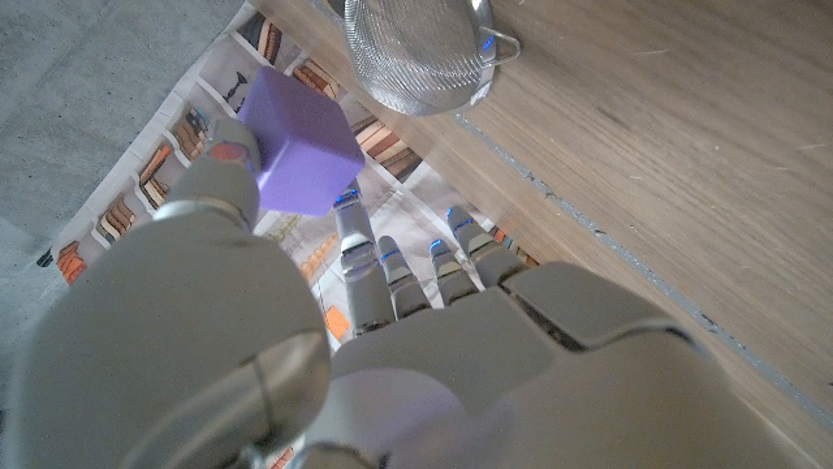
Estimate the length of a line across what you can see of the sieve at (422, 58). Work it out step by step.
Real size ≈ 11.9 cm
Opposite edges: (350, 58), (514, 58)
Size in pixels = 514 - 350 = 164 px
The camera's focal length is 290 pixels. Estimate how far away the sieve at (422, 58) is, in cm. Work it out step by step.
Depth = focal length · real size / size in pixels = 290 · 11.9 / 164 = 21.0 cm
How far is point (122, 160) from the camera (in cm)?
78.7
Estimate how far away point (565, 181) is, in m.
0.267
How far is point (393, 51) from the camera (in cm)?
20.4
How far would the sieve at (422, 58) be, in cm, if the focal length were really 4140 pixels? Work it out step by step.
Depth = focal length · real size / size in pixels = 4140 · 11.9 / 164 = 300.4 cm
